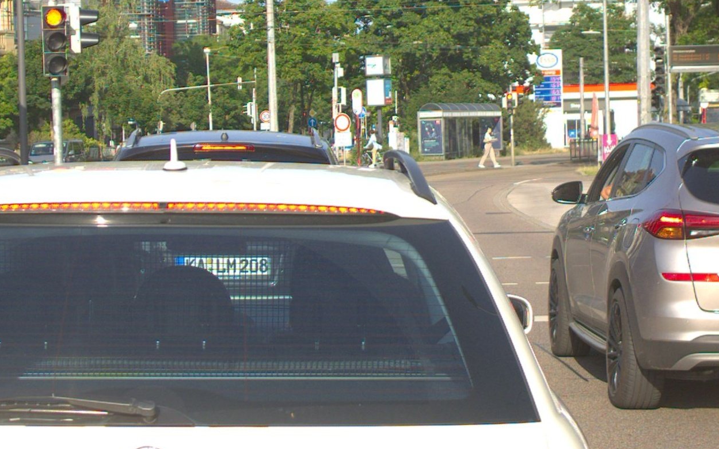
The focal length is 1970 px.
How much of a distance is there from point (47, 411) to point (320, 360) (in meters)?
0.48

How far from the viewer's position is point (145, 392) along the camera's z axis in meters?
3.47

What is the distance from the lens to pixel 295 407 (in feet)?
12.3

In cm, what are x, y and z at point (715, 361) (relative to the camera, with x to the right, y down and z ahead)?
(188, 72, 1050)

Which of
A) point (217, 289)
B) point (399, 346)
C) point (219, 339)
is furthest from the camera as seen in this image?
point (219, 339)

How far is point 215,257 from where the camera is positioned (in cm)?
350

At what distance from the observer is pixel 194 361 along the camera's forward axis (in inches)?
134

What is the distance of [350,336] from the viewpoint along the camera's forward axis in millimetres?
3540

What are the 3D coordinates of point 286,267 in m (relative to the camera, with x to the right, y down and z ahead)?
(-0.13, 0.08, 3.58)

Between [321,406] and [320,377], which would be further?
[320,377]

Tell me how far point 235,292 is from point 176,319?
0.26 metres

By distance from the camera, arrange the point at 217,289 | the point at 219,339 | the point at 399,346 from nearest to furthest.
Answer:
the point at 399,346, the point at 217,289, the point at 219,339

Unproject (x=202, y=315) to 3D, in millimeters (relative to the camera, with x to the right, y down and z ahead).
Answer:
(-295, 170, 3701)

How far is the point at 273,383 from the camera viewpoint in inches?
135

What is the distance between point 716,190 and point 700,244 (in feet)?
1.00

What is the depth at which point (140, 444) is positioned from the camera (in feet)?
11.0

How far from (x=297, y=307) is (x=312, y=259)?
0.11 meters

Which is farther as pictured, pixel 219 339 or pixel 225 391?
pixel 219 339

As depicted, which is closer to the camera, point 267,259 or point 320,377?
point 267,259

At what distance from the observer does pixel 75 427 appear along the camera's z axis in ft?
10.9

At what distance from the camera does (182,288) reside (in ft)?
11.4

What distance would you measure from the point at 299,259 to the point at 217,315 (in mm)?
250

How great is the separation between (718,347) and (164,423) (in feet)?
24.5
